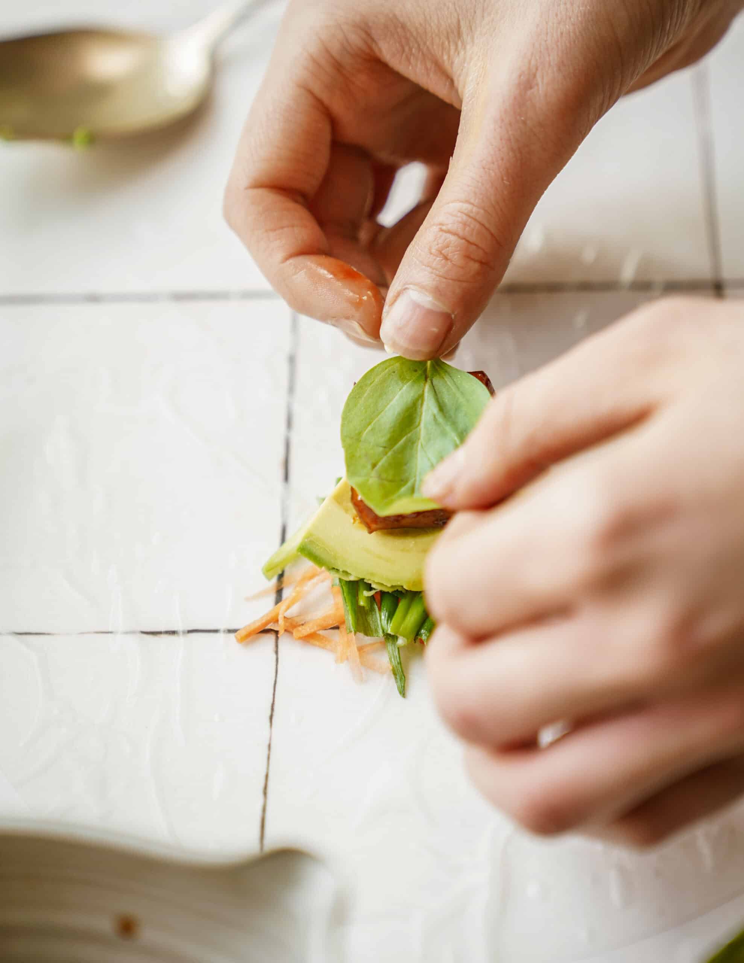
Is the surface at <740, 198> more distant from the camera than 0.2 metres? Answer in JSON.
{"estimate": true}
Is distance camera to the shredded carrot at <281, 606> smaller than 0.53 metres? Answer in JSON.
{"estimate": true}
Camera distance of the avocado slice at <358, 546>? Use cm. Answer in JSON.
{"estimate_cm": 27.5}
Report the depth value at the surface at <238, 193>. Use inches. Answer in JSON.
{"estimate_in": 12.1}
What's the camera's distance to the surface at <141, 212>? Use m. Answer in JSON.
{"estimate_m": 0.355}
